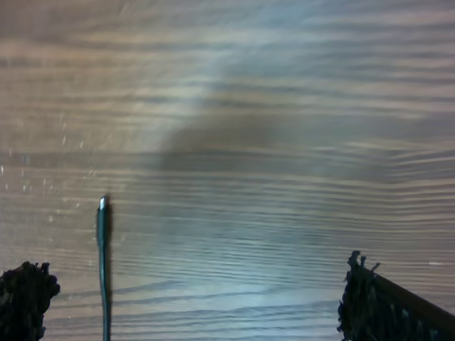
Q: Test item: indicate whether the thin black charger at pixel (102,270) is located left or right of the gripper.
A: Left.
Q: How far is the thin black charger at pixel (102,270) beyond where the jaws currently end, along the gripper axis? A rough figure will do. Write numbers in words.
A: Four inches.
